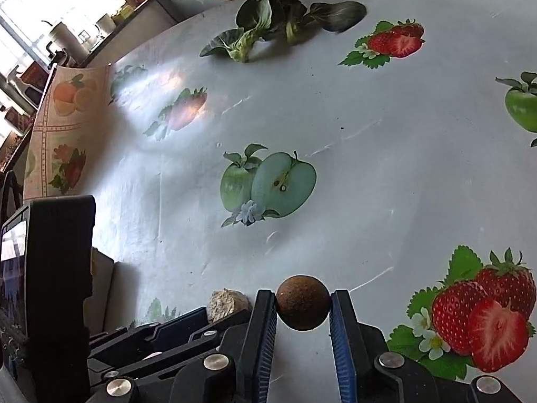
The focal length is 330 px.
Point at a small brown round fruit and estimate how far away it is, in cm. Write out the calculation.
Location: (305, 304)
Edges: (282, 282), (322, 322)
Size in pixels = sqrt((322 - 282)**2 + (322 - 282)**2) = 57 px
Real size ~ 2.1 cm
Distance = focal length * real size / size in pixels = 330 * 2.1 / 57 = 12.2 cm
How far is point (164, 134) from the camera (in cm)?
36.0
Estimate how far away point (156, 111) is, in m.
0.387
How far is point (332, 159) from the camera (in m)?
0.256
